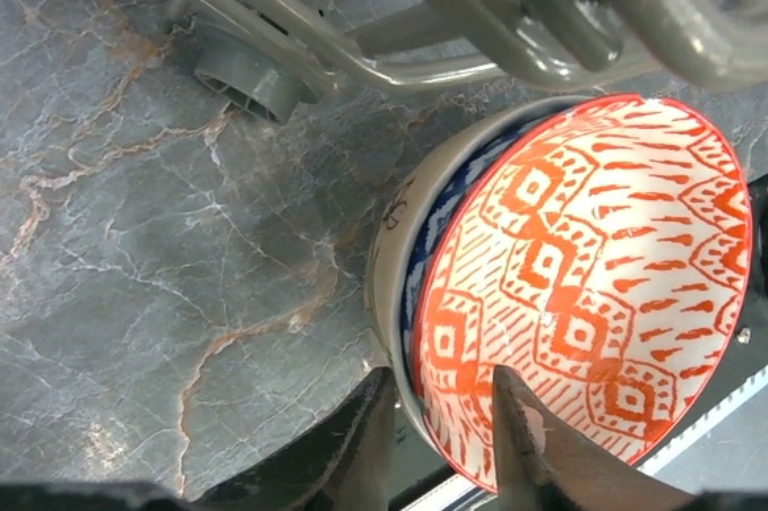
Is the dish rack located at column 569, row 41 on the gripper's right or left side?
=> Right
